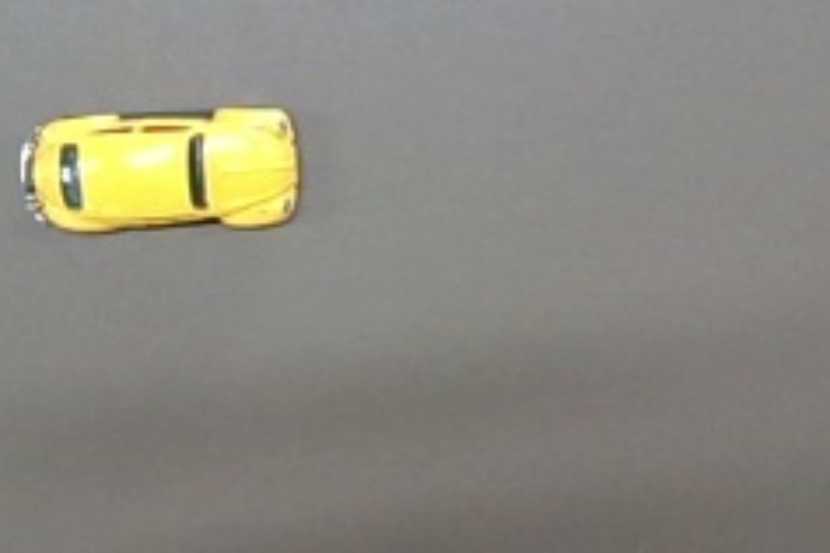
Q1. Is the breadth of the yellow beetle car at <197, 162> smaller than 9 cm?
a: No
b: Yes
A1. b

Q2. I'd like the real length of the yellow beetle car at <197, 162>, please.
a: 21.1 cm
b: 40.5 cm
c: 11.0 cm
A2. c

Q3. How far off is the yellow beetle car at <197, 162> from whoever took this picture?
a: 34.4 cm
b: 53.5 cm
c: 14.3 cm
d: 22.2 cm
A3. b

